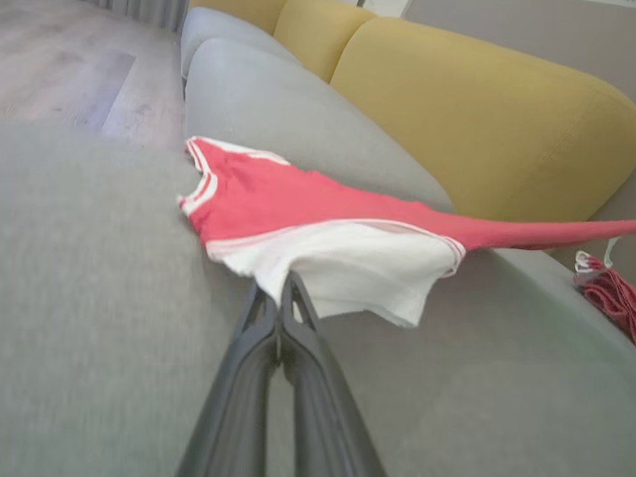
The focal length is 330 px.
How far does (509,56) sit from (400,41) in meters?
0.44

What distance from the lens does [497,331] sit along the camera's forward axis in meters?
0.30

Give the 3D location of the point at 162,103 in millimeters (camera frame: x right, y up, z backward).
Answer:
(-711, 626, -1469)

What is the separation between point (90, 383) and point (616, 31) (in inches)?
51.24

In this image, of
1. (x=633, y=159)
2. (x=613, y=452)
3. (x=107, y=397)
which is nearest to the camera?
(x=107, y=397)

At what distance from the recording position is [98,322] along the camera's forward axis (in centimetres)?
14.5

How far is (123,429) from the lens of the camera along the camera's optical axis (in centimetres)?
11.8

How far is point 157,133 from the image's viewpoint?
3.922ft

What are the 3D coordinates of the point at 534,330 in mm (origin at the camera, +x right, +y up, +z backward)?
(205, -88, -333)

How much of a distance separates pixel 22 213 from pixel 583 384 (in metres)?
0.45

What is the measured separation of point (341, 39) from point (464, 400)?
166.8 cm

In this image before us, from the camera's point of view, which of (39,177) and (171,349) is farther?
(39,177)

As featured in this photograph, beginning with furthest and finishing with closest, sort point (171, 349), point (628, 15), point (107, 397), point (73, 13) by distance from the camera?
1. point (73, 13)
2. point (628, 15)
3. point (171, 349)
4. point (107, 397)

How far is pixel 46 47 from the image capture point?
140.9 centimetres

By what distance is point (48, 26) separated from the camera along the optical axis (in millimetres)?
1670

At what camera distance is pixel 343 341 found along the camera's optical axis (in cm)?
20.7

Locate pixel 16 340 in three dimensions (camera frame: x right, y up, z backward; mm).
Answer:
(-128, -43, -122)

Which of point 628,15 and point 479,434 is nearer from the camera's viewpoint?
point 479,434

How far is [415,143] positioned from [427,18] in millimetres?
902

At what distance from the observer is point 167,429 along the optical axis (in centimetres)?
12.6

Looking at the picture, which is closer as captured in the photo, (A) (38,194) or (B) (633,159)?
(A) (38,194)

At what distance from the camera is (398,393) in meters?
0.20

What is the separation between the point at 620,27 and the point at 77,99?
1.67 metres
